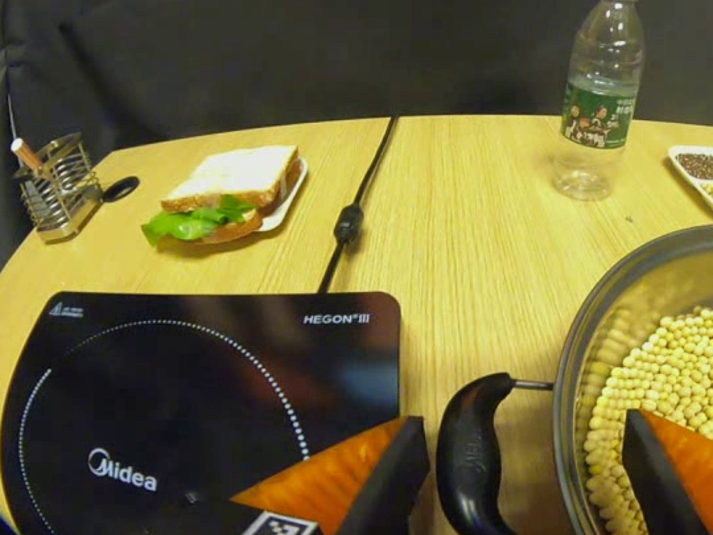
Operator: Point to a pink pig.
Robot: Pink pig not found
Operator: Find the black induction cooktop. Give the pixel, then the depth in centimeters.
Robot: x=173, y=386, 20cm
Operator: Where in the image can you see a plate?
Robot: x=281, y=209
